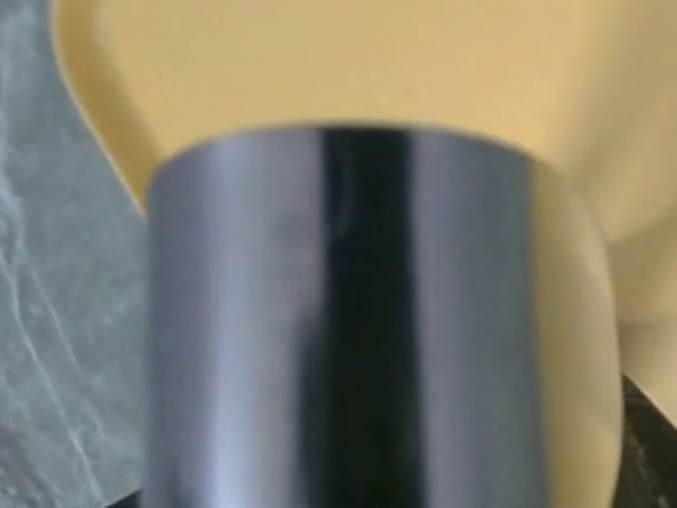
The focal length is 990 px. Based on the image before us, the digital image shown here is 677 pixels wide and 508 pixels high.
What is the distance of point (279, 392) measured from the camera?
7.7 cm

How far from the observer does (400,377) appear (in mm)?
76

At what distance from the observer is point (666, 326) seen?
0.227 metres

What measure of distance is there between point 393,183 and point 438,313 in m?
0.011

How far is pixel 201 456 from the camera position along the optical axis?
80 millimetres

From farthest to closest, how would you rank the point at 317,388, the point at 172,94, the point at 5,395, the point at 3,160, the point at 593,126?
the point at 5,395 > the point at 3,160 > the point at 172,94 > the point at 593,126 > the point at 317,388

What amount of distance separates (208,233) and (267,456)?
0.019 meters

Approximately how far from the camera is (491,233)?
8.2 centimetres

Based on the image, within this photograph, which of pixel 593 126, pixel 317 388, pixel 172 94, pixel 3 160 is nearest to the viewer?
pixel 317 388

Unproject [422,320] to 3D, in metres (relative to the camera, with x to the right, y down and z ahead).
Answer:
(0.007, 0.005, 0.078)

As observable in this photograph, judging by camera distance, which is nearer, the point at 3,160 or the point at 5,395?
the point at 3,160

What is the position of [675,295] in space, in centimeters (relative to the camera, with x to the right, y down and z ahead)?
(7.9, 1.0, 22.1)

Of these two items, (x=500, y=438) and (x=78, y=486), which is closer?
(x=500, y=438)

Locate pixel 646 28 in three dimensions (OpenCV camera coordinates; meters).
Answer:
(0.063, -0.046, 0.195)

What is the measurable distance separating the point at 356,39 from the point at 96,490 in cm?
31.5

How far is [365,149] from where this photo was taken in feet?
0.262

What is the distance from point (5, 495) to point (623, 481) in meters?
0.486

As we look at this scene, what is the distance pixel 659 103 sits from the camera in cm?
20.1

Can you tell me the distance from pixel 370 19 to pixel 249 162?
0.551ft

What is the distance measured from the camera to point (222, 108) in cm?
29.2

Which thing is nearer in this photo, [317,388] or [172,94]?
[317,388]

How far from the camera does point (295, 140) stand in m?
0.081
